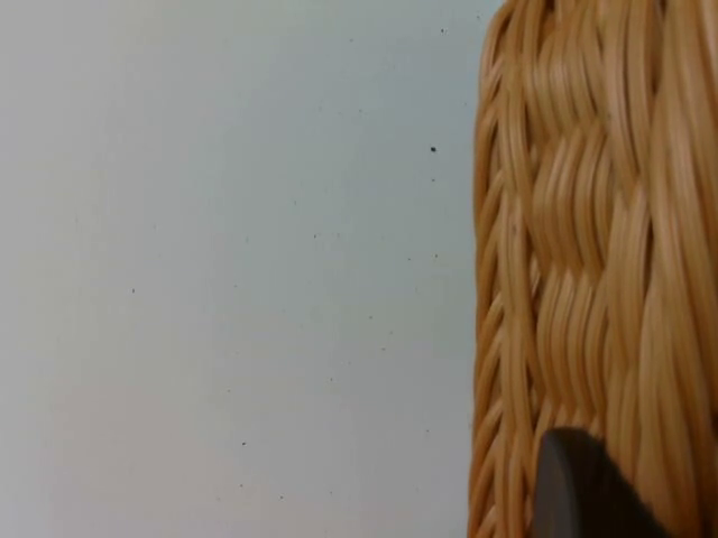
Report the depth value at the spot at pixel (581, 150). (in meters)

0.102

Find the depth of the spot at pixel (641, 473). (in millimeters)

84

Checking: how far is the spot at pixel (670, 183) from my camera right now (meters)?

0.086

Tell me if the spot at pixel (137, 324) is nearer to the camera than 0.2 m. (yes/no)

No

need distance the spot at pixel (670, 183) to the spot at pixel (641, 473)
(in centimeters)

3.6

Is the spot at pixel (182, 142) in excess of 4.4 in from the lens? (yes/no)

Yes

